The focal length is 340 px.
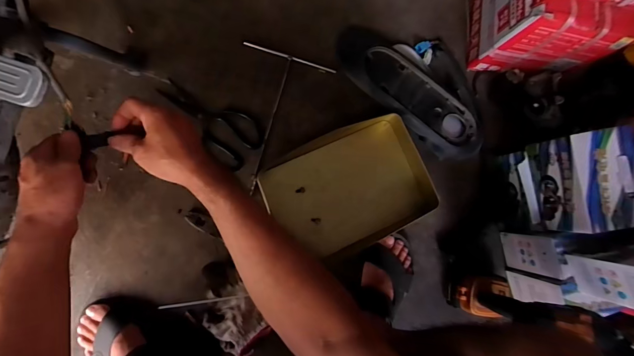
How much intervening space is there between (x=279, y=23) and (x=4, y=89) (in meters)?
0.503

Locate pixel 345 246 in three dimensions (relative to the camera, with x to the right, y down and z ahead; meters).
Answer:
(0.059, 0.140, 0.696)

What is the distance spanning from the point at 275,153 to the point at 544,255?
1.809ft

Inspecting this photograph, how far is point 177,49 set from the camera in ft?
2.242

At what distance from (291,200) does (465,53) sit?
20.55 inches

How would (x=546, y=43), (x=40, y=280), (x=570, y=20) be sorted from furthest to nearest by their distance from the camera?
(x=546, y=43) > (x=570, y=20) > (x=40, y=280)

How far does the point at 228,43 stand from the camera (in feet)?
2.271

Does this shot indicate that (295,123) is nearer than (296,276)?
No

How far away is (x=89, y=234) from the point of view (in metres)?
0.631

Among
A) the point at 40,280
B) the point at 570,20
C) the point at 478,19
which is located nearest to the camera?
the point at 40,280

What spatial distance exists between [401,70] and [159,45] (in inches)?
19.42

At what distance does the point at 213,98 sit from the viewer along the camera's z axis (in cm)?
68.0

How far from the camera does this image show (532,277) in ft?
2.222

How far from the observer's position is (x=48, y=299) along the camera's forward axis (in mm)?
313

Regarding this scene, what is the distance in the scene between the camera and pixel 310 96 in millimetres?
697

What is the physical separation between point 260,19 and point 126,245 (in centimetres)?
52.0

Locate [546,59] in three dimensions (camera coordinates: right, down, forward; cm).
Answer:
(47.4, -24.6, 70.1)

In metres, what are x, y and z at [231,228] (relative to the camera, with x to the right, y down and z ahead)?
(-0.094, 0.056, 0.373)

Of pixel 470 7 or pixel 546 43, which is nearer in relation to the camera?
pixel 546 43

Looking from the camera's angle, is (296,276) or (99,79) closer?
(296,276)

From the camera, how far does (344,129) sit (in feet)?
2.278

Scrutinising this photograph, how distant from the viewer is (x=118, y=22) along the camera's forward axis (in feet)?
2.217

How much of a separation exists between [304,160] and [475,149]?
36.1cm
